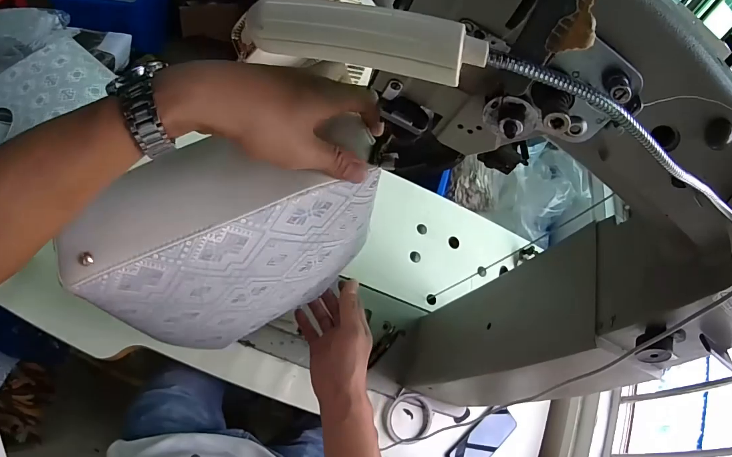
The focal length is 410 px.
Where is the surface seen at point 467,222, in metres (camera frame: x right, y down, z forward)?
(0.233, -0.018, 0.919)

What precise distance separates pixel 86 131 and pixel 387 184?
0.726m

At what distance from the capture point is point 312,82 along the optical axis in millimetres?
256

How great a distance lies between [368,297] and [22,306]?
96.8 cm

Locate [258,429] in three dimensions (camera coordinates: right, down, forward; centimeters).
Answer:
(-31.2, 61.3, 111.7)

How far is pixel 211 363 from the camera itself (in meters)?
0.628

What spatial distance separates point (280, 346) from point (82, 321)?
74.7cm

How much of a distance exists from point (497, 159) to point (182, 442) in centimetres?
55.7

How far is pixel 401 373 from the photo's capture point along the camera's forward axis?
2.375 feet

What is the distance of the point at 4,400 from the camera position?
807 millimetres

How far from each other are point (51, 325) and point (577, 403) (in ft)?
4.575

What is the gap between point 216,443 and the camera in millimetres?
525

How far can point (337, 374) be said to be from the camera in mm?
445

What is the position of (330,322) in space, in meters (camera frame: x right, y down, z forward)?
(-0.047, 0.128, 0.550)

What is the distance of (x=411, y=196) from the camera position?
2.901 feet

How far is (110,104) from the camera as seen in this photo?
184mm

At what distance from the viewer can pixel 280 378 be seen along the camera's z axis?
64.9cm
